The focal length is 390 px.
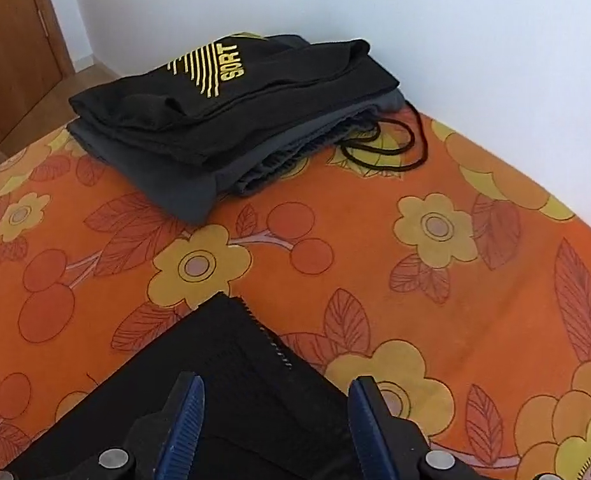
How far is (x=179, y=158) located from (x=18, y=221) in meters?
0.188

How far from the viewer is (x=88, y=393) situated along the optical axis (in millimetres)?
194

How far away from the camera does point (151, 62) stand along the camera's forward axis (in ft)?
2.841

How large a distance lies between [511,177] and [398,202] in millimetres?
119

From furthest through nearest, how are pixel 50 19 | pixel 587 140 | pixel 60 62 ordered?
pixel 60 62 > pixel 50 19 > pixel 587 140

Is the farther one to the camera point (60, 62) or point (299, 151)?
point (60, 62)

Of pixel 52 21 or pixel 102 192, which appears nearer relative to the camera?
pixel 102 192

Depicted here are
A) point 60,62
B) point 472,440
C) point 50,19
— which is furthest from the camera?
point 60,62

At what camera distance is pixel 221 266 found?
0.252 m

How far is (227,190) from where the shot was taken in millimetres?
280

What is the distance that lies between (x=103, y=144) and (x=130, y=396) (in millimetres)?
232

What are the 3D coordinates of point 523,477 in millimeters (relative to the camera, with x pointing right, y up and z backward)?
(126, -122, -155)

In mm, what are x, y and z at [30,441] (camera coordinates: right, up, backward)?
(-159, -116, -171)

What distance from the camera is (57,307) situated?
0.773 feet

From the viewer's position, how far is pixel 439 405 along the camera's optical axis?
7.35 inches

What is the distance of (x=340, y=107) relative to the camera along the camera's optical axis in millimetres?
301

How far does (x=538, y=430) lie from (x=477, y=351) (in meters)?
0.062

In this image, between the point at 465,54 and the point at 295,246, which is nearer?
the point at 295,246

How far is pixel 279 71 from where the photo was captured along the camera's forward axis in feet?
1.004

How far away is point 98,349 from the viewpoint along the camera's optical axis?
21.4 centimetres

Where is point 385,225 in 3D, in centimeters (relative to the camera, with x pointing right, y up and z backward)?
(6.3, 1.1, -27.1)

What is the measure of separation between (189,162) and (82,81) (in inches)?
52.97

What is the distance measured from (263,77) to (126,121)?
0.127 m
